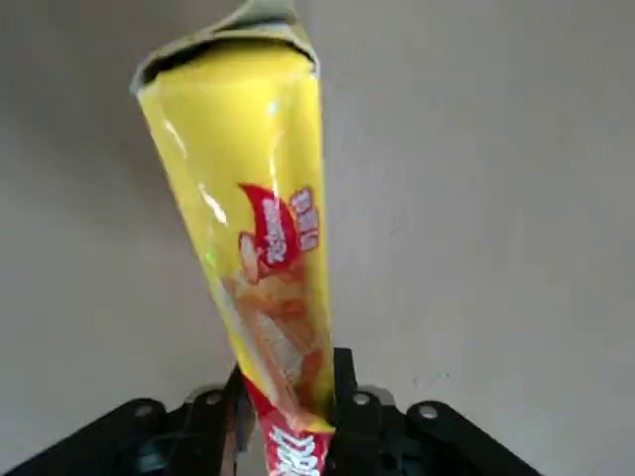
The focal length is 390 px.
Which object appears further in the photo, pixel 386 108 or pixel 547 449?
pixel 547 449

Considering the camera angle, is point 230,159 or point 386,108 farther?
point 386,108

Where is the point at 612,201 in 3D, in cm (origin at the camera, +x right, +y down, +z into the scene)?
(17.4, -2.5, 22.7)

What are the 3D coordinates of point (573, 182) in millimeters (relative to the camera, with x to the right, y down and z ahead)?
(143, -34, 214)

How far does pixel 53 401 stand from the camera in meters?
0.23

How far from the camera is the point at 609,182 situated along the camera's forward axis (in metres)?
0.22

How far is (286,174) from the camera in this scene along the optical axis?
74 millimetres

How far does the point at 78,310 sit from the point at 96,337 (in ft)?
0.07

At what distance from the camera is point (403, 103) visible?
0.17m

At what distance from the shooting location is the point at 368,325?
0.811 feet

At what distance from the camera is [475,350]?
0.28 meters

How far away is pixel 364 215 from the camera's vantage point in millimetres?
201

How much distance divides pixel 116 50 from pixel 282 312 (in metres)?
0.12

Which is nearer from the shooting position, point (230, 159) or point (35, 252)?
point (230, 159)

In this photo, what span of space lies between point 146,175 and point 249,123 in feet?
0.40

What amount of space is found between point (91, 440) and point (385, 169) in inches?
6.10

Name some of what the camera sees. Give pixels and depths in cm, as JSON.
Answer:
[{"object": "yellow-and-red snack box", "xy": [282, 238], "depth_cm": 8.1}]

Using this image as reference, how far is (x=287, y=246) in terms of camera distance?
0.270 ft
